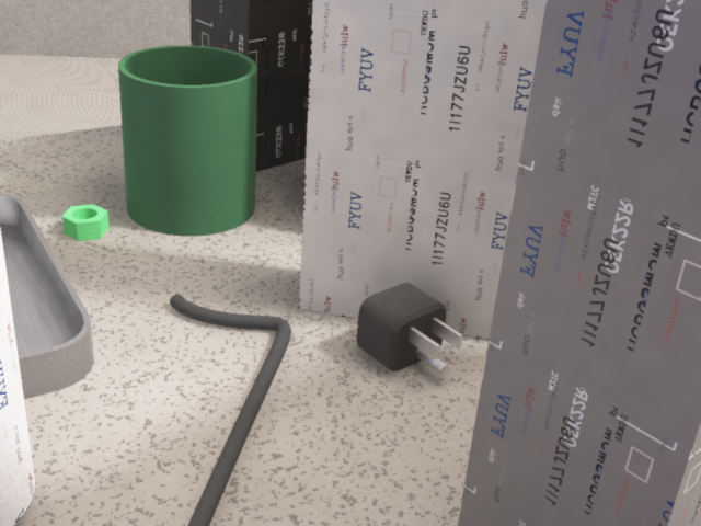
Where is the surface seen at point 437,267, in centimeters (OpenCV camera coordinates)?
(3.7, 0.2, 38.7)

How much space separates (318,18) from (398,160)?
2.53 inches

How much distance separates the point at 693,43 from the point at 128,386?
0.250m

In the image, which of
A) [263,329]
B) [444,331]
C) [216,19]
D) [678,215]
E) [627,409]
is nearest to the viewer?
[678,215]

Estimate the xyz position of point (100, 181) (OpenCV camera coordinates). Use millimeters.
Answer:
(-142, -46, 516)

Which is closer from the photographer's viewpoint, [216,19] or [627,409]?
[627,409]

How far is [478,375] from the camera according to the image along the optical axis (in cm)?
37.7

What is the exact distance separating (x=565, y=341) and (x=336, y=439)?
5.09 inches

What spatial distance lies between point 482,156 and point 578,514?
0.160 meters

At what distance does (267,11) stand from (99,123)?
7.114ft

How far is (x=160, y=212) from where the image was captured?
46.1cm

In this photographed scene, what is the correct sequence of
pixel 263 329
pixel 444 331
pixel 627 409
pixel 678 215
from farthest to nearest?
pixel 263 329, pixel 444 331, pixel 627 409, pixel 678 215

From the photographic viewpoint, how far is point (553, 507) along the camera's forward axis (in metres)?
0.251

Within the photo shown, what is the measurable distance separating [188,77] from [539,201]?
0.312 metres

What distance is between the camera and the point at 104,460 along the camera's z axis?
1.043ft

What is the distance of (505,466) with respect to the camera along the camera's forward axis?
0.260 m

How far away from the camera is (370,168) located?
0.371 m

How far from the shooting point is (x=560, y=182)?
217 millimetres

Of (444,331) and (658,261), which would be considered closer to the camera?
(658,261)

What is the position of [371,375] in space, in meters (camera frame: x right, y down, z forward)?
(0.009, 0.046, 0.372)

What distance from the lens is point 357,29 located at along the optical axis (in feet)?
1.133

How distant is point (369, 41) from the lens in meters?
0.347

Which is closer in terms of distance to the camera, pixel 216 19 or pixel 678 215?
pixel 678 215
